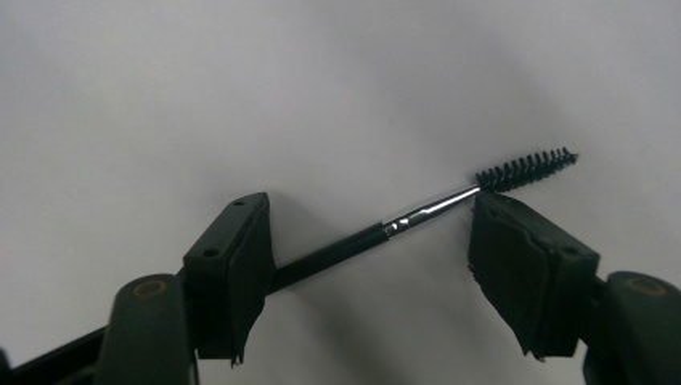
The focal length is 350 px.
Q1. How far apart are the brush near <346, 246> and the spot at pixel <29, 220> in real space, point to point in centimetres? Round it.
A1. 10 cm.

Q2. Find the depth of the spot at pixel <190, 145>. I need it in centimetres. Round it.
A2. 11 cm.

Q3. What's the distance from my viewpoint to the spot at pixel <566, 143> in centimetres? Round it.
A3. 10 cm.

